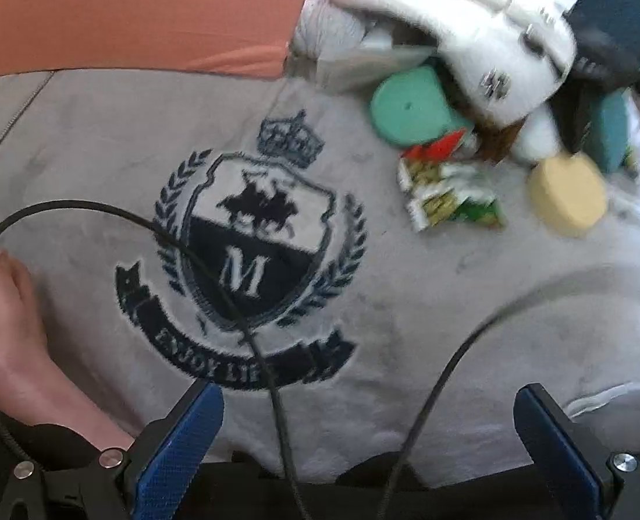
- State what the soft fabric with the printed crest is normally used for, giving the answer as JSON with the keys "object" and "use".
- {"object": "blanket", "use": "covering a bed or keeping someone warm"}
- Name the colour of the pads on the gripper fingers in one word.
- Blue
- Let me know the depth of the snack packet seen at (x=450, y=194). In centimeters, please.
- Somewhere near 20.7 centimeters.
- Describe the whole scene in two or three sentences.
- A grey fabric surface printed with a dark crest fills most of the view, with a pile of mixed items, including a shiny packet and a yellow round object, at the upper right. Two dark gripper fingers with blue pads reach in from the bottom, and thin black cables curve across the view. Part of a person's hand and arm is visible at the left edge.
